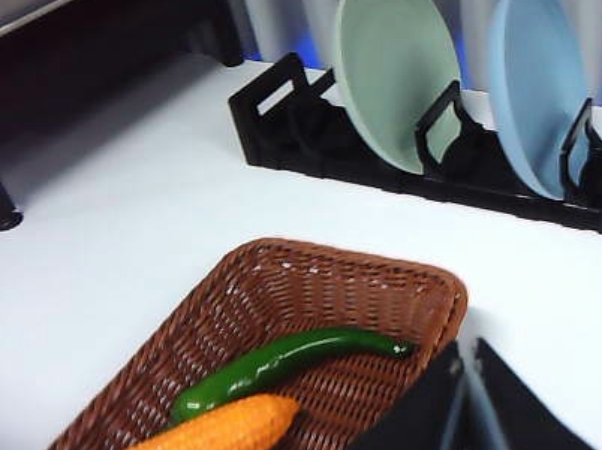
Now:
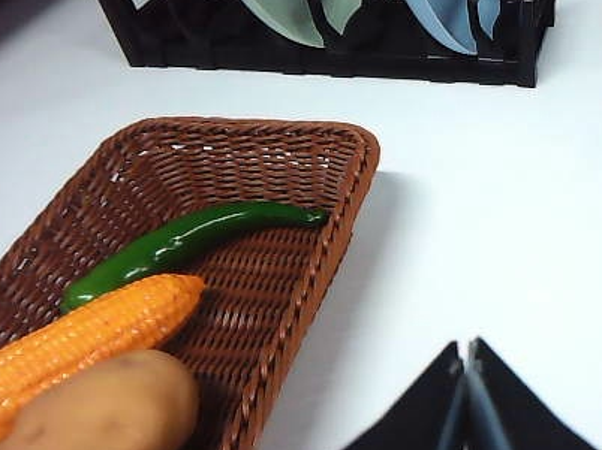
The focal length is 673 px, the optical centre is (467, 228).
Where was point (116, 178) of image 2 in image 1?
[231, 290]
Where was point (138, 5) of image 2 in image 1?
[262, 111]
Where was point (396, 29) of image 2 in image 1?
[488, 157]
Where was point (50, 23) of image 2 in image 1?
[179, 110]
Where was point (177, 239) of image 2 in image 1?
[278, 359]
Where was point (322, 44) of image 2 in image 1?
[422, 171]
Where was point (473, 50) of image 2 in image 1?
[560, 196]
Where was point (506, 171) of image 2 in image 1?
[580, 321]
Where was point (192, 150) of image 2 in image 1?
[299, 270]
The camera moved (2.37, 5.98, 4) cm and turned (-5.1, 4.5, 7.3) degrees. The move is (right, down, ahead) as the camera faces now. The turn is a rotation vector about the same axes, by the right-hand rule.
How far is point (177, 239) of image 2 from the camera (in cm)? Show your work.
Same point in image 1: (278, 359)
Lens distortion: small
Without the rotation = (278, 359) rotated by (5.1, -4.5, -7.3) degrees = (238, 327)
Shift in y = 327 - 239 = 88 px
Pixels from centre = 327 - 228 = 99 px
Depth = (focal length * move down - pixels from centre * move ahead) / shift = (673 * 5.98 - 99 * 4) / 88 = (4024.54 - 396) / 88 = 3628.54 / 88 = 41.2 cm
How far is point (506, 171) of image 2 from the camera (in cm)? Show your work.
Same point in image 1: (580, 321)
Lens distortion: small
Without the rotation = (580, 321) rotated by (5.1, -4.5, -7.3) degrees = (533, 249)
Shift in y = 249 - 171 = 78 px
Pixels from centre = 249 - 228 = 21 px
Depth = (focal length * move down - pixels from centre * move ahead) / shift = (673 * 5.98 - 21 * 4) / 78 = (4024.54 - 84) / 78 = 3940.54 / 78 = 50.5 cm
